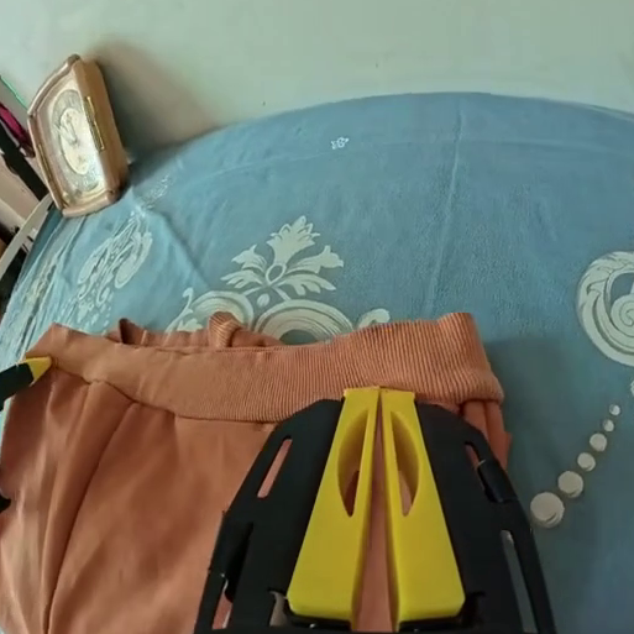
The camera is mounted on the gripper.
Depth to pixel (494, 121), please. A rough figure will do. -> 36 centimeters
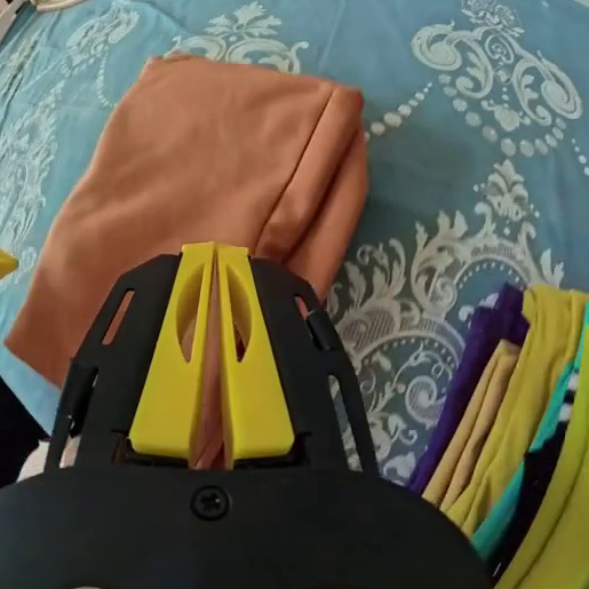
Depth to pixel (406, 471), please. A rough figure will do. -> 26 centimeters
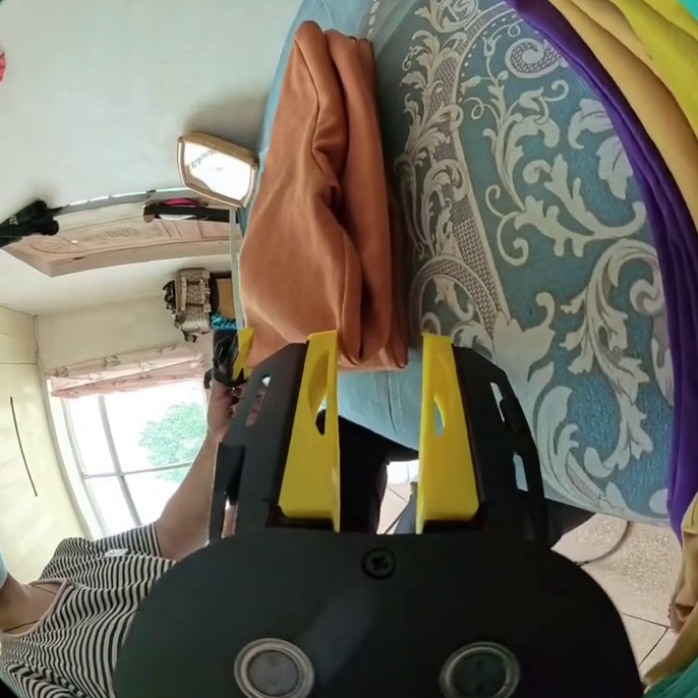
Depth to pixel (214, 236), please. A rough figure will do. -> 213 centimeters
